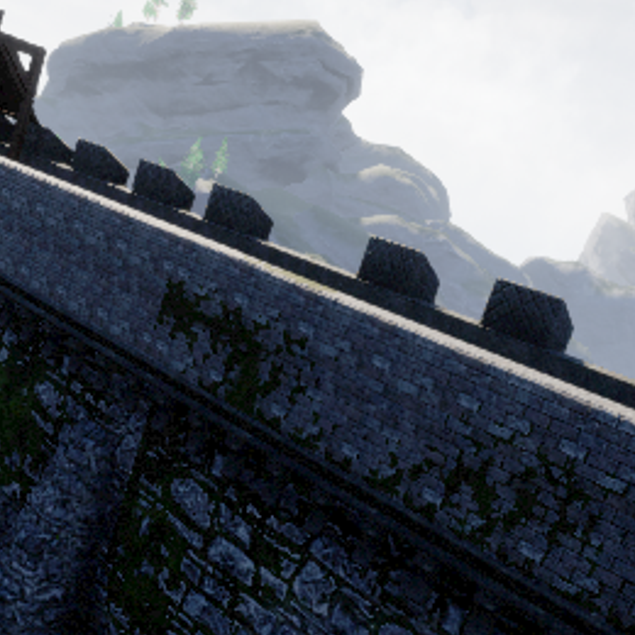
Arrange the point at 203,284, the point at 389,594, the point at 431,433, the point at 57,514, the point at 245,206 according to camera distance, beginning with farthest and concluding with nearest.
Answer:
1. the point at 245,206
2. the point at 57,514
3. the point at 203,284
4. the point at 389,594
5. the point at 431,433

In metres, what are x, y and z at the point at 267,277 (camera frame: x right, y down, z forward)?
(-0.95, -0.68, 13.54)

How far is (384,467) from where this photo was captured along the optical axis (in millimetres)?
12087

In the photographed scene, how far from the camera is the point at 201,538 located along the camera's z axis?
1466 centimetres

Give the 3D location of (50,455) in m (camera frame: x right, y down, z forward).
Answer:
(-6.25, 3.21, 17.35)

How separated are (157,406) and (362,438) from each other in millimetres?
5072

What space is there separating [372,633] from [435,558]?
6.57 ft

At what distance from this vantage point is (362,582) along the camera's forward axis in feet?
41.8

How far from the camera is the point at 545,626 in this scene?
10737 mm

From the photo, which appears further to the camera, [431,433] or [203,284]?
[203,284]

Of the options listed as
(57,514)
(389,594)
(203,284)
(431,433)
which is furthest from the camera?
(57,514)

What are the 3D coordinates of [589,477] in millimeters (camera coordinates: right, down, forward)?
(3378, 2058, 10495)

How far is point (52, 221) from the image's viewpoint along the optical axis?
1701cm

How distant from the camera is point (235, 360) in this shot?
1382 cm

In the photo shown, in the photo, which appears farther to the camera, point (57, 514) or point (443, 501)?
point (57, 514)

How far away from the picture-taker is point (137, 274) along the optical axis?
15353mm

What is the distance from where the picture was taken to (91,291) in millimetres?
16107

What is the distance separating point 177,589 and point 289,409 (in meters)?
4.76

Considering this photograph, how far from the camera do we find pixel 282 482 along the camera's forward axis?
13.5m

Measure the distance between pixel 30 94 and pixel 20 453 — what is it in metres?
12.1

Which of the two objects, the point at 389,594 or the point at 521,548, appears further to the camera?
the point at 389,594

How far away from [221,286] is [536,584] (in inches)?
277

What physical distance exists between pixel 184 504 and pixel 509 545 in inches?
258
